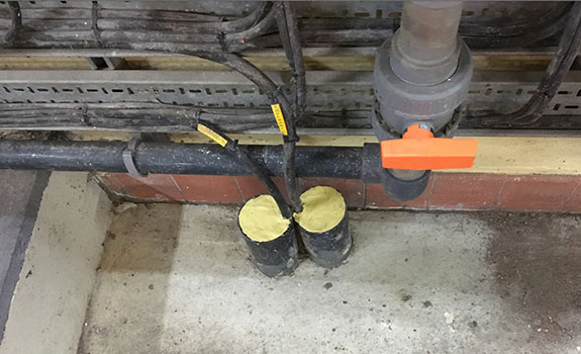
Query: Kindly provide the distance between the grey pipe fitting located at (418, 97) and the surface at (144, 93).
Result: About 0.484 meters, straight-line.
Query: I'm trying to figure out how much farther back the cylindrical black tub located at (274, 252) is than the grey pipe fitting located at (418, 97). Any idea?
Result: 0.436 meters farther.
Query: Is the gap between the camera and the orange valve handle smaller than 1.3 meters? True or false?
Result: True.
